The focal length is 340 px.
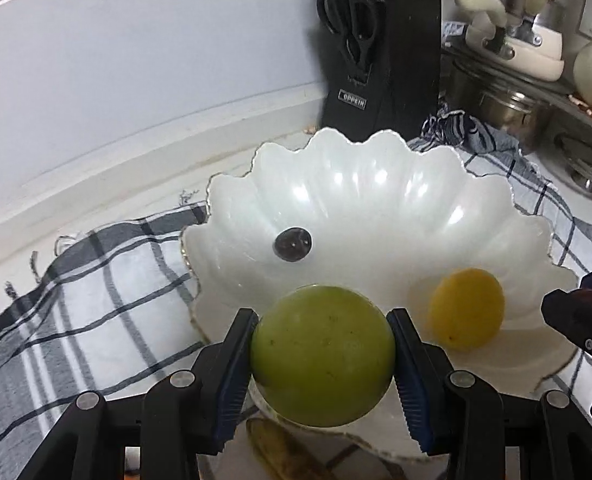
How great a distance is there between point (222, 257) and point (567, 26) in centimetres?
69.1

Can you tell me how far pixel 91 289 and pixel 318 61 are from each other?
0.385m

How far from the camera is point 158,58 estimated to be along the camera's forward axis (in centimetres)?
28.4

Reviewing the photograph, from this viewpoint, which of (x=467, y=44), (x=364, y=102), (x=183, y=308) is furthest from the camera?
(x=467, y=44)

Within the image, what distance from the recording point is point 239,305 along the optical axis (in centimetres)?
22.1

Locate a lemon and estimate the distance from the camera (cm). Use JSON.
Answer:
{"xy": [465, 309], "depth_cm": 19.0}

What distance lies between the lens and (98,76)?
25.4 cm

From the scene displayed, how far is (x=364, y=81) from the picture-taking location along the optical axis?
35.0 cm

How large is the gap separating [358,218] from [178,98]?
0.232 metres

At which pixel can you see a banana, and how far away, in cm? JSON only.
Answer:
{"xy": [307, 476], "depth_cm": 14.7}

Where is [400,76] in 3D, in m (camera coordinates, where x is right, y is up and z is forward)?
(0.116, 0.187, 0.335)

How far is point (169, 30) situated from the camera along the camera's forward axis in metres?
0.269

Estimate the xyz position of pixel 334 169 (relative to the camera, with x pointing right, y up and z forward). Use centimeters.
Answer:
(3.6, 6.6, 30.7)

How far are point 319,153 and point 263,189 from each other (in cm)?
6.5

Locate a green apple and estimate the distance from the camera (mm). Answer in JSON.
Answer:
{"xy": [323, 355], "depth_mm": 86}

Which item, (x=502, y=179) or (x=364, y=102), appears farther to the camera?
(x=364, y=102)

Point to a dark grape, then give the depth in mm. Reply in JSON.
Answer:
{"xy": [293, 244], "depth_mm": 264}

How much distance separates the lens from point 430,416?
2.50 inches

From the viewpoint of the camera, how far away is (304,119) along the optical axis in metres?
0.437

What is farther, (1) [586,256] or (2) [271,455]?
(1) [586,256]

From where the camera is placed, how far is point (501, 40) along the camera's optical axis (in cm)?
35.3
